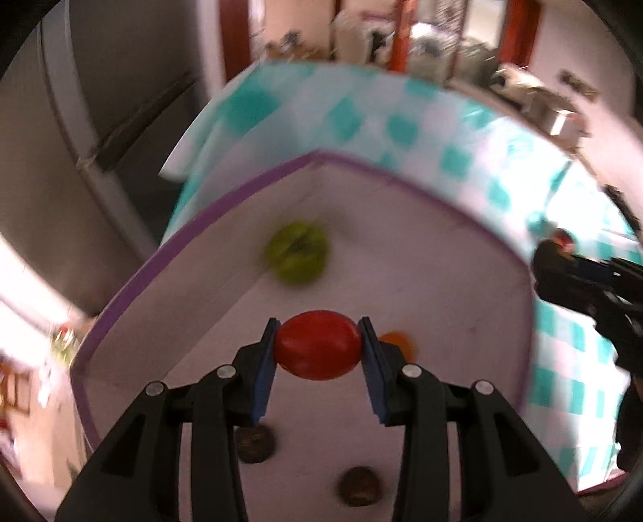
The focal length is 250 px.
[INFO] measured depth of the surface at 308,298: 254 millimetres
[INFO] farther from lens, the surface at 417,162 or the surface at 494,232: the surface at 417,162
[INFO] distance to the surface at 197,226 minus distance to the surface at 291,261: -51 millimetres
